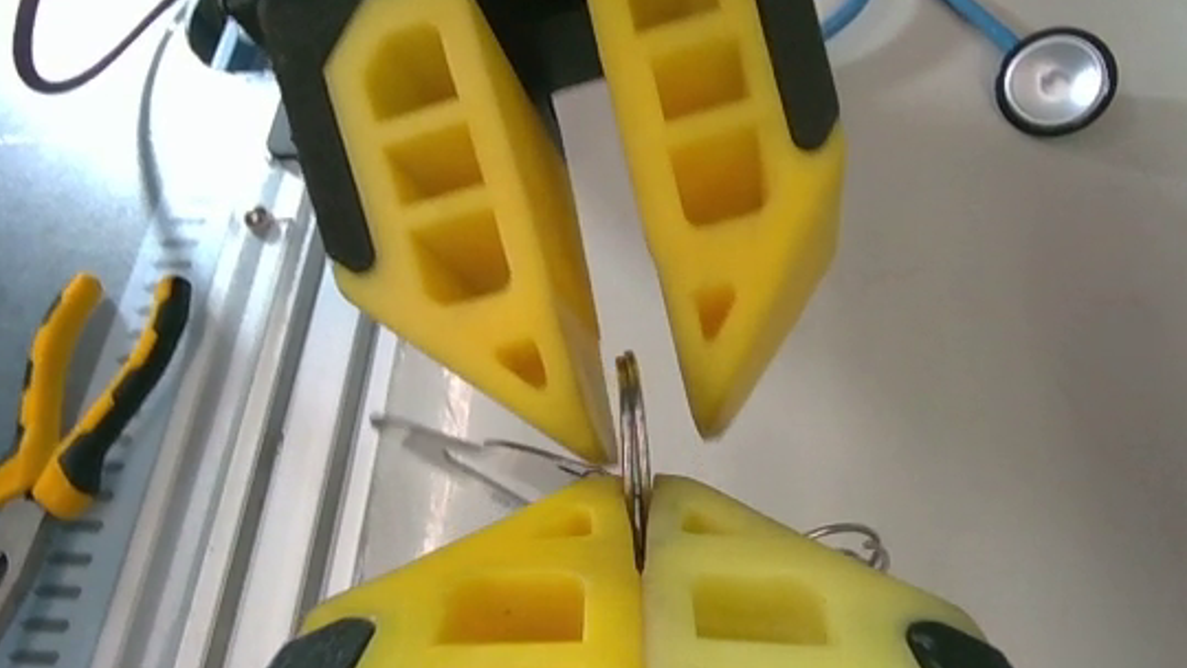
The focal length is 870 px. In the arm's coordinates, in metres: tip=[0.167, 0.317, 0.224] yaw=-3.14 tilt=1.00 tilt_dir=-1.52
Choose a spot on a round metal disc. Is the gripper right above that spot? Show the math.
Round metal disc: pixel (1056, 80)
Spot straight below the gripper: (691, 654)
Gap right in the image ≈ 0.155 m
Gap up in the image ≈ 0.210 m
Image right, in the arm's axes = (cos(yaw), sin(yaw)) = (cos(-3.14), sin(-3.14)) = (-1.000, -0.002)
Image up, in the arm's axes = (-sin(yaw), cos(yaw)) = (0.002, -1.000)
Move = gap right × image right + gap up × image up = 0.155 × (-1.000, -0.002) + 0.210 × (0.002, -1.000) = (-0.155, -0.210) m
New position = tip + move = (0.167, 0.317) + (-0.155, -0.210) = (0.012, 0.107) m
Length of the move = √((-0.155)² + (-0.210)²) = 0.261 m
Lined up (within 0.02 m)? 0.261 ≥ 0.02, so no
